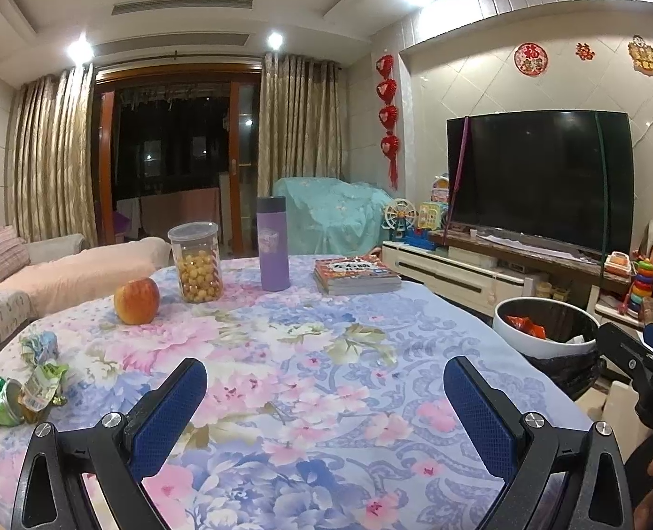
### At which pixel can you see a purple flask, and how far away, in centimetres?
(272, 250), 57.2 centimeters

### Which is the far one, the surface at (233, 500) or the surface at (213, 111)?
the surface at (213, 111)

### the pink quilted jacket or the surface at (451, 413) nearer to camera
I don't see a pink quilted jacket.

